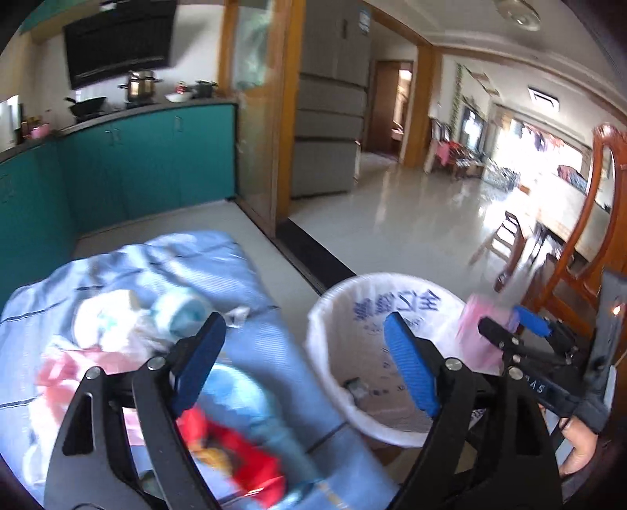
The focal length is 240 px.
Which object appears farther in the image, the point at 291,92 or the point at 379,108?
the point at 379,108

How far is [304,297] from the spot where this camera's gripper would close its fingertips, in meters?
0.918

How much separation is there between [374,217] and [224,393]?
1781 millimetres

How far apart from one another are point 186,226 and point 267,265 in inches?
27.05

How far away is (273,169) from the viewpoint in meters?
1.196

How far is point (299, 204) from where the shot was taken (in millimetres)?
1877

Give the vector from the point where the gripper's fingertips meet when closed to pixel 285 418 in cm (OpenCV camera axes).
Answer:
(-1.6, 11.5, 4.9)

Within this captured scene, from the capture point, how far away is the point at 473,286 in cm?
117.0

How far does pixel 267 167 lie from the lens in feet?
4.064

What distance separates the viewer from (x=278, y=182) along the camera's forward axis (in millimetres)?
1242

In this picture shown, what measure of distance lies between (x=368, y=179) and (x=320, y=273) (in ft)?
6.395

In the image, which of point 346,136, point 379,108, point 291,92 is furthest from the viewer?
point 379,108

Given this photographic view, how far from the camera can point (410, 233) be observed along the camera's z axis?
5.447ft

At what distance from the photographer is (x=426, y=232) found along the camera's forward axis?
1.697m

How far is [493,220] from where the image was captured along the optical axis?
2.180m

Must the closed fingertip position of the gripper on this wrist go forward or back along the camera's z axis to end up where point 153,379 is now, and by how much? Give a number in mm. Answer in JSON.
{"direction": "back", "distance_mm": 71}

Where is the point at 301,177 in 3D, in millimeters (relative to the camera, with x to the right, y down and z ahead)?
(-21, -588, 1831)

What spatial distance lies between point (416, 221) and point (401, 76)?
3.950 m

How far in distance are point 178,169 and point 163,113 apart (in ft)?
1.375

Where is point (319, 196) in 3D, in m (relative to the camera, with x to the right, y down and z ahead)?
(0.140, -0.486, 2.062)

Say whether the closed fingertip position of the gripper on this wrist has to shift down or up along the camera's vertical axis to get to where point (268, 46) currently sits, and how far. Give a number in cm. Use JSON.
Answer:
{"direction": "up", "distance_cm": 115.0}

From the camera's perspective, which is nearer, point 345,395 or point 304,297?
point 345,395

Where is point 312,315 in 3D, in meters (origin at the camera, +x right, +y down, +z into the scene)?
(0.011, 0.082, 0.309)

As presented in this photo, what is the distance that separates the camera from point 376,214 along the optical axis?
6.121ft

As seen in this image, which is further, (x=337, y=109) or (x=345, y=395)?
(x=337, y=109)

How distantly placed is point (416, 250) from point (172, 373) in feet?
5.259

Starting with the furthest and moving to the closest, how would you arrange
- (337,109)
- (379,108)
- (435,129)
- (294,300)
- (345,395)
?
1. (379,108)
2. (435,129)
3. (337,109)
4. (294,300)
5. (345,395)
